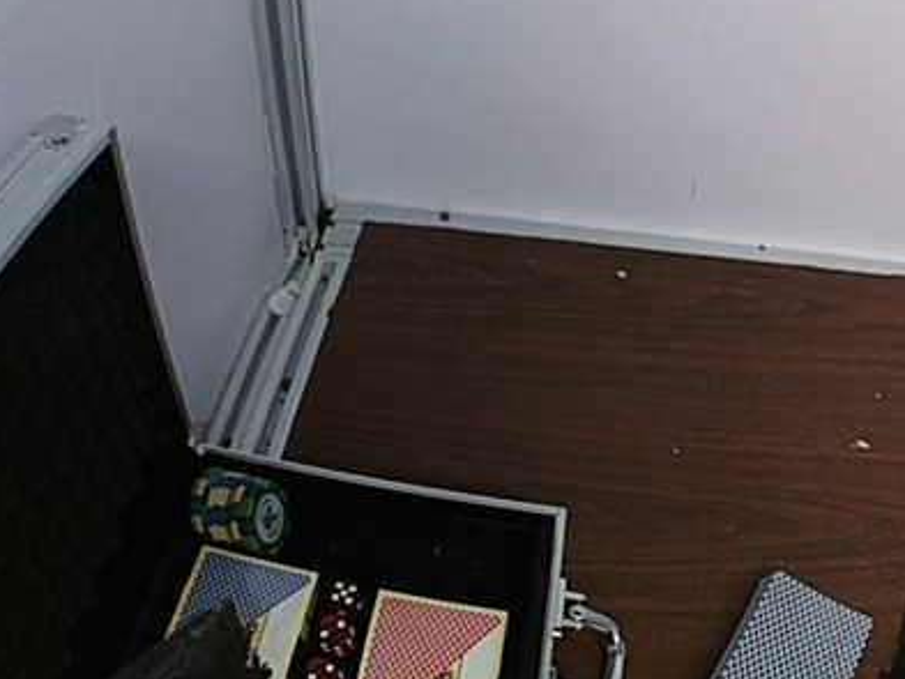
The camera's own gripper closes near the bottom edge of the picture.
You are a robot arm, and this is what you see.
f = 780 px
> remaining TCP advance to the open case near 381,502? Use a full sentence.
Counting only the direction the gripper points, the open case near 381,502 is ahead of the jaw tips by 23.6 cm.
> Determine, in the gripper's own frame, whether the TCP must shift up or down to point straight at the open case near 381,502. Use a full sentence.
To aim directly at the open case near 381,502, the end effector must shift, in its own frame, down.
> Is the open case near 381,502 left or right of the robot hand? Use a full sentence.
Relative to my fingers, the open case near 381,502 is on my left.
